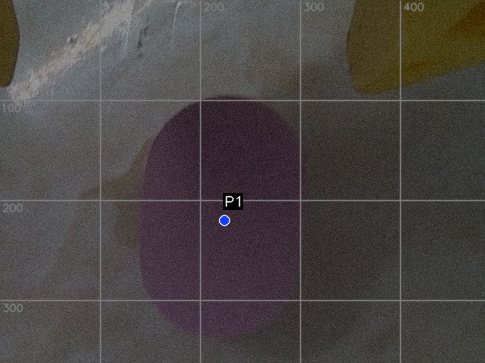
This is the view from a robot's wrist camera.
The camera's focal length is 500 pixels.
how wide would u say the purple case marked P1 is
Approximately 0.040 m.
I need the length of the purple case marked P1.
Approximately 0.058 m.
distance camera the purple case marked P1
Approximately 0.119 m.
